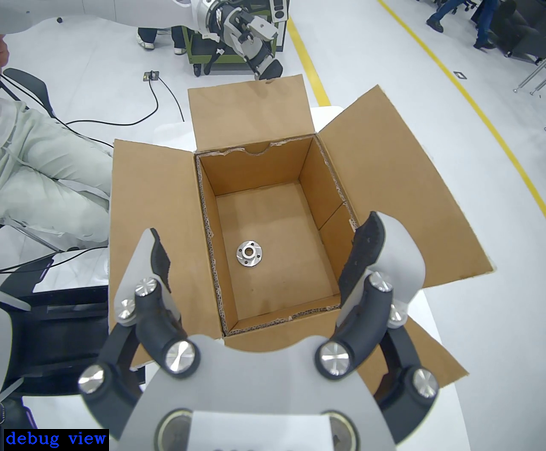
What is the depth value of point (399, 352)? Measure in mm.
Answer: 67 millimetres
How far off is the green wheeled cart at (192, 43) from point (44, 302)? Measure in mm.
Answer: 1755 millimetres
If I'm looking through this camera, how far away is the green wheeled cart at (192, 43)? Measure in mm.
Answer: 1422 millimetres
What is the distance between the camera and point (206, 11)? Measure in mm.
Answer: 332 millimetres
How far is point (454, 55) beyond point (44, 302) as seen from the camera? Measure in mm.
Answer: 1339 millimetres
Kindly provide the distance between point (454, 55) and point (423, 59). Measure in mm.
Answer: 501 millimetres
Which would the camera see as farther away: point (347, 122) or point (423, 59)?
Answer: point (423, 59)
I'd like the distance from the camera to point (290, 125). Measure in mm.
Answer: 374 millimetres
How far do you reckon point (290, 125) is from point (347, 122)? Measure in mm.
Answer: 103 millimetres
